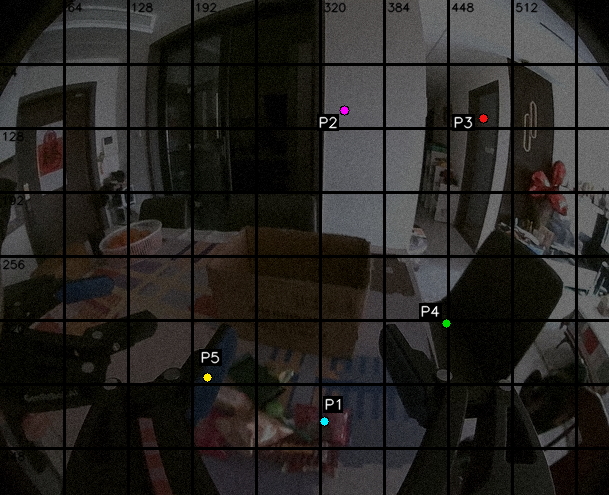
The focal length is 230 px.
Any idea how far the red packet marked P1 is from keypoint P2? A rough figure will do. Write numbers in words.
one hundred forty-two centimetres
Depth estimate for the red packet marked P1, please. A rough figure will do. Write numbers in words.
twenty-five centimetres
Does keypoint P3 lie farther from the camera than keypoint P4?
yes
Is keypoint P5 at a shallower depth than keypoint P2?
yes
